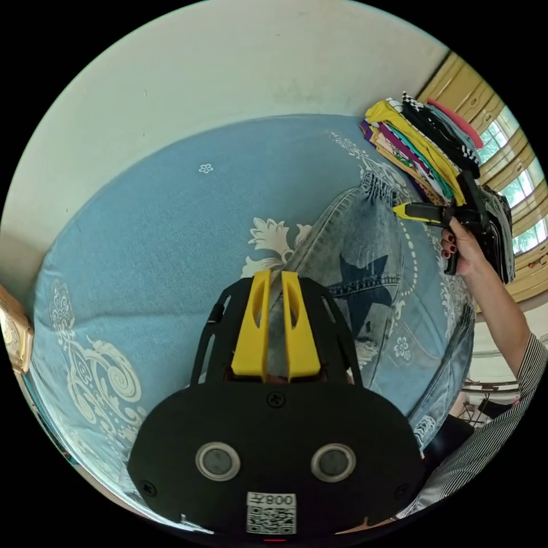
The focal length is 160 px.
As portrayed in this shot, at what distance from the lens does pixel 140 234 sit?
0.166m

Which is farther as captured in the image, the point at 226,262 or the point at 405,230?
the point at 405,230

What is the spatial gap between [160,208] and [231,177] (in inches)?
4.62

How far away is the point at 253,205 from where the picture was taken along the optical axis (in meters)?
0.211

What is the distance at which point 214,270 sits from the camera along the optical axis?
17.9 centimetres

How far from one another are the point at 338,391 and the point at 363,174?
0.428 m

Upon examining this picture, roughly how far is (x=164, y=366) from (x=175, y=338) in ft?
0.131

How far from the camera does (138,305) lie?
0.148 meters

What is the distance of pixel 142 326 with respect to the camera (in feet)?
0.474

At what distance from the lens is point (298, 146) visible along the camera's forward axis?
281mm

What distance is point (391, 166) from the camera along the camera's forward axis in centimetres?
37.8

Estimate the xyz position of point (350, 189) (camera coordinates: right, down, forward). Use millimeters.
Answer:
(146, -172, 267)

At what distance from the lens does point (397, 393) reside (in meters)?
0.177

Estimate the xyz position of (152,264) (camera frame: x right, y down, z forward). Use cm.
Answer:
(-15.4, -1.5, 16.3)

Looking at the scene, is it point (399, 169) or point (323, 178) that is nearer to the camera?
point (323, 178)

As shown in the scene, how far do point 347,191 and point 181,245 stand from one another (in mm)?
294

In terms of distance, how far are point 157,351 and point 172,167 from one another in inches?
11.16

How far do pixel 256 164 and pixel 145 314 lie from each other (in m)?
0.282

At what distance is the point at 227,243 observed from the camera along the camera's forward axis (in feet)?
0.622

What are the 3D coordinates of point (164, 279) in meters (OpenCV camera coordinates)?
(-0.133, 0.004, 0.163)

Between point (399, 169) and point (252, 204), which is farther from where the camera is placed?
point (399, 169)

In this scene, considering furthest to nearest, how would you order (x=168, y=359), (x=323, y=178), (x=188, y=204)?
(x=323, y=178)
(x=188, y=204)
(x=168, y=359)

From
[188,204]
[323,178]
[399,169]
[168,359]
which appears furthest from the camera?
[399,169]
